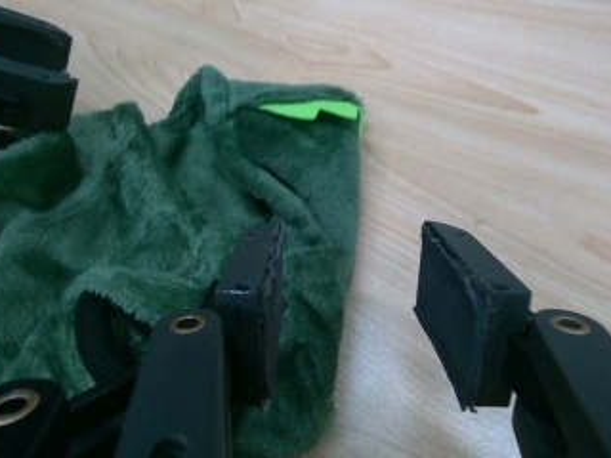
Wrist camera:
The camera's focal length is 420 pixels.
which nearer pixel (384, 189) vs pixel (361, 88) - Pixel (384, 189)
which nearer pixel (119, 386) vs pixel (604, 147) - Pixel (119, 386)
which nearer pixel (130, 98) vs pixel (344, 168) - Pixel (344, 168)
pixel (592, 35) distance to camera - 7.5 inches
